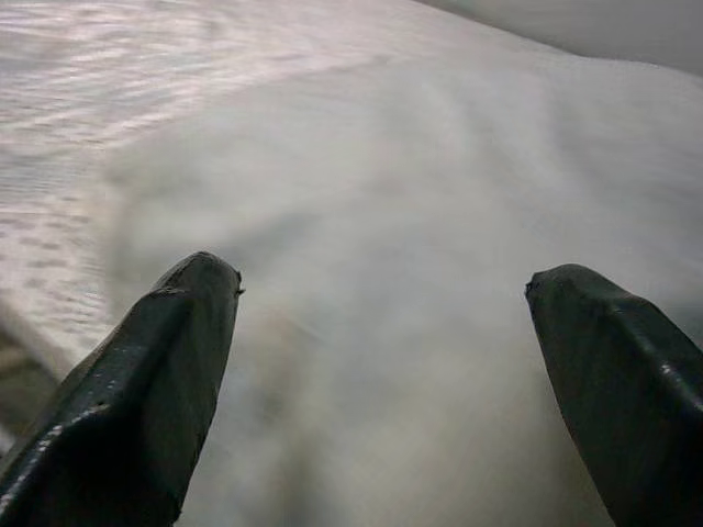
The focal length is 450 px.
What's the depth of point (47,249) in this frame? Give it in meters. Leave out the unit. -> 0.304
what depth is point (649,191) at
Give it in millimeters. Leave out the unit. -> 188
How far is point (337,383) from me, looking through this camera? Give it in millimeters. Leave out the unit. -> 123
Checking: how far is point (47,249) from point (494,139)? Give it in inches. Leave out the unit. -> 11.5
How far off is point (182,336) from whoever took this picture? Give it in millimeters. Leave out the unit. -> 70
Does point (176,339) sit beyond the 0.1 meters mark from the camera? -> no
